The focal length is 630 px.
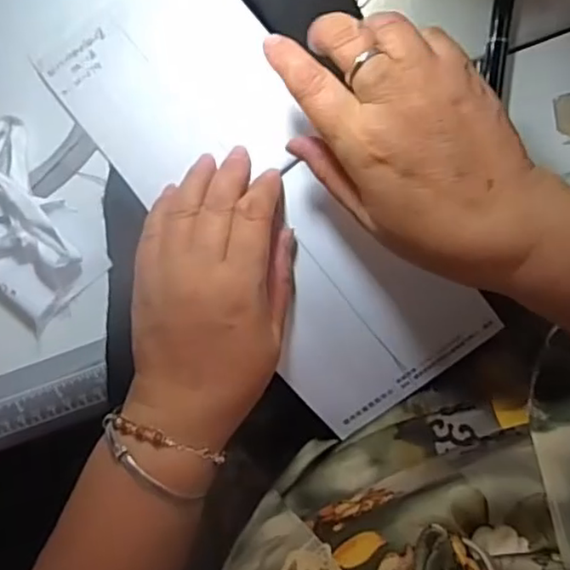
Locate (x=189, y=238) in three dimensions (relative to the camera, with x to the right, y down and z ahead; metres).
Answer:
(-0.049, -0.024, 0.321)

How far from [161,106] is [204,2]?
0.229 ft

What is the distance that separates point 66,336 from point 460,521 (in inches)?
9.44

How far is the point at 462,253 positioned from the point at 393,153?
5.4 centimetres

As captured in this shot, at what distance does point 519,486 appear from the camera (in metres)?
0.25

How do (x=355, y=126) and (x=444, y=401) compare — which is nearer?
(x=355, y=126)

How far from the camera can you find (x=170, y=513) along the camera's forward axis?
1.080ft

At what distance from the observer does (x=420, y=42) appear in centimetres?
27.4

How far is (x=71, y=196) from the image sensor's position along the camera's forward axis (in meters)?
0.38

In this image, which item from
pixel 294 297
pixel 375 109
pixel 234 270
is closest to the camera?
pixel 375 109

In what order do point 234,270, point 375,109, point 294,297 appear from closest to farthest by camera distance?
1. point 375,109
2. point 234,270
3. point 294,297

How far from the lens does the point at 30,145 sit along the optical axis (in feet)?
1.23

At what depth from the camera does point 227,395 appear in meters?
0.32

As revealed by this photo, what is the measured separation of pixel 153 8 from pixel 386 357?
25.6 cm

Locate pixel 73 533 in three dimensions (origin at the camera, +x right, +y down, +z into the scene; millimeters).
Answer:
(-108, 127, 327)

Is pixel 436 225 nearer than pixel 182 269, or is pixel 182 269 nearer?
pixel 436 225

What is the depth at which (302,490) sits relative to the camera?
0.34 m

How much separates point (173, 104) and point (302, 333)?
15.6cm

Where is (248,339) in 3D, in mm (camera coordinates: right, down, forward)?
(-18, 28, 320)

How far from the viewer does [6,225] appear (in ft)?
1.21

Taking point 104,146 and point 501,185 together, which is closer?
point 501,185

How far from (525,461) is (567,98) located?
21.7 centimetres

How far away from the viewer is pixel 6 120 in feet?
1.23
